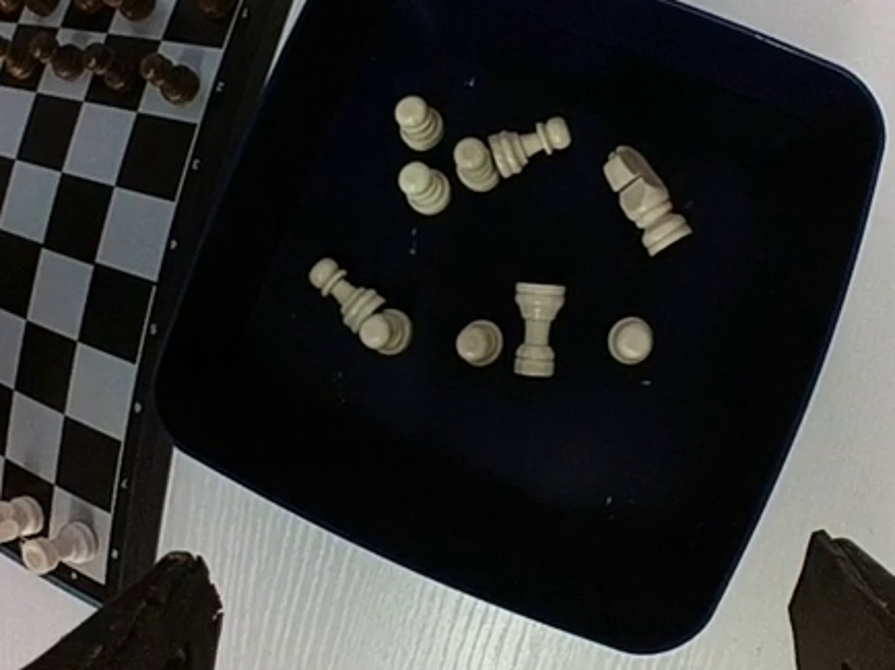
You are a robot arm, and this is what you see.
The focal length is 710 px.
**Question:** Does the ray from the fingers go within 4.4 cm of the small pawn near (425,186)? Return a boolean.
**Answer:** True

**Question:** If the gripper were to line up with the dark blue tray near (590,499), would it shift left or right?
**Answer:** Right

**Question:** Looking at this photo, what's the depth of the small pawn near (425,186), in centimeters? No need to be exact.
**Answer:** 23 cm

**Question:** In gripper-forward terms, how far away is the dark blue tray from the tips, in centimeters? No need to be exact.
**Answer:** 11 cm

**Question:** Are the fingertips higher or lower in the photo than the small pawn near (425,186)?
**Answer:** Lower

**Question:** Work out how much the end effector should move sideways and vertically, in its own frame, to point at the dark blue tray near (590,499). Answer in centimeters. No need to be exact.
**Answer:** Right: 3 cm, down: 10 cm

